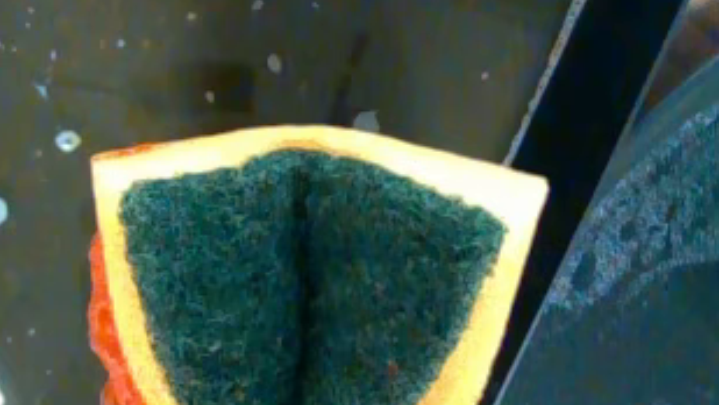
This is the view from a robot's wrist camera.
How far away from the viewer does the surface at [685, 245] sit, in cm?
The camera is separated from the surface at [685, 245] by 21.4 cm.
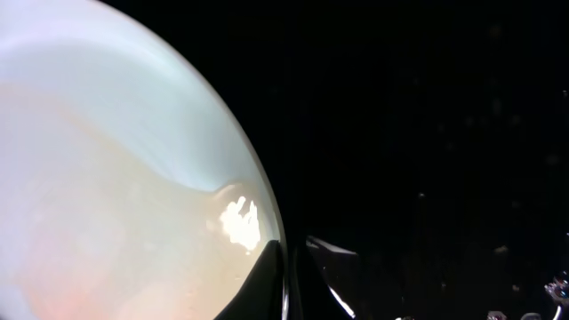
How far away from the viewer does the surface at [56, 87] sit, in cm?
The camera is separated from the surface at [56, 87] by 10.7 cm.
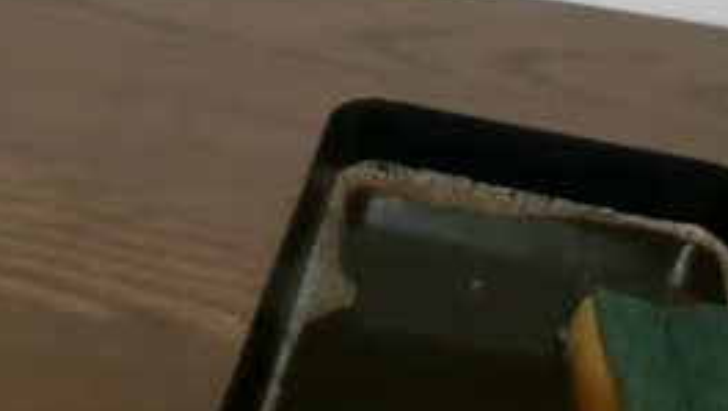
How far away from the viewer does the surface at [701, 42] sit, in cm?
The camera is separated from the surface at [701, 42] by 57.1 cm.
